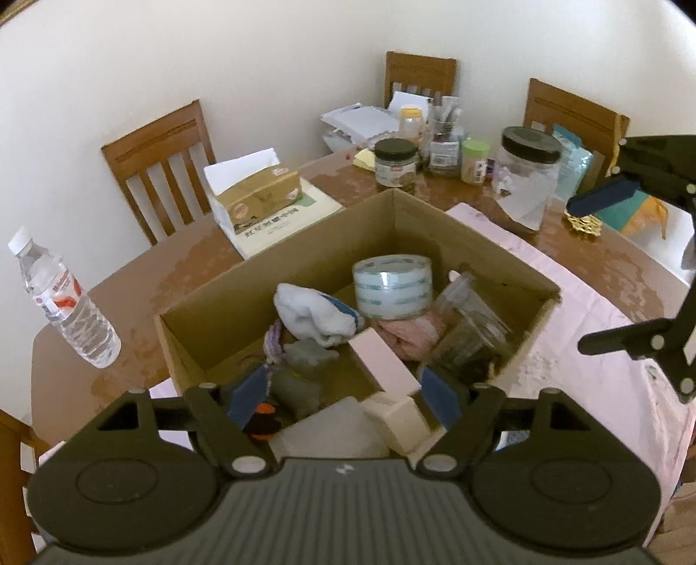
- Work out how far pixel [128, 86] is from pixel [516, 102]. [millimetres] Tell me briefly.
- The segment joining pixel [128, 86] and pixel [516, 102] has a length of 1378 millimetres.
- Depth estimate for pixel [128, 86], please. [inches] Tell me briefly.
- Pixel [128, 86] is at a depth of 29.1 inches.
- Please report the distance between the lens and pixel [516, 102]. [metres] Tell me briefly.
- Pixel [516, 102] is at a depth of 0.927 metres.
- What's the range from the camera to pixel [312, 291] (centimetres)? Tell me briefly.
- The z-distance from the camera to pixel [312, 291] is 31.1 centimetres.
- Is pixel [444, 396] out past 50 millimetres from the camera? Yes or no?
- yes
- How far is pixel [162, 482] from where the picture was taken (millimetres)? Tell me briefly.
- The camera sees pixel [162, 482] at a depth of 47 millimetres.
